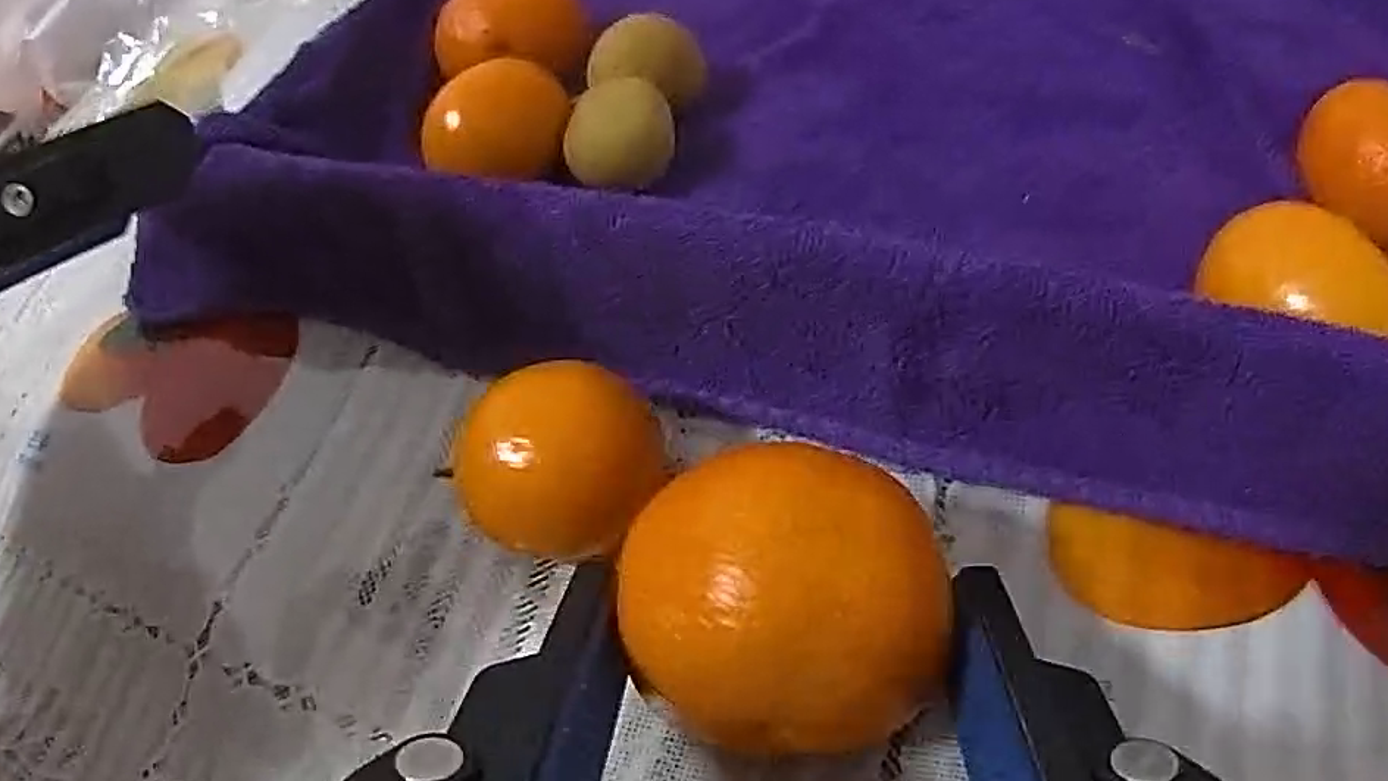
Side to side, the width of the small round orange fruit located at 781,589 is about 4.1 centimetres.
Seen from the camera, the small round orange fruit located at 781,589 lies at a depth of 10.0 centimetres.
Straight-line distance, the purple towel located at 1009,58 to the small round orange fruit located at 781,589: 16.0 centimetres.
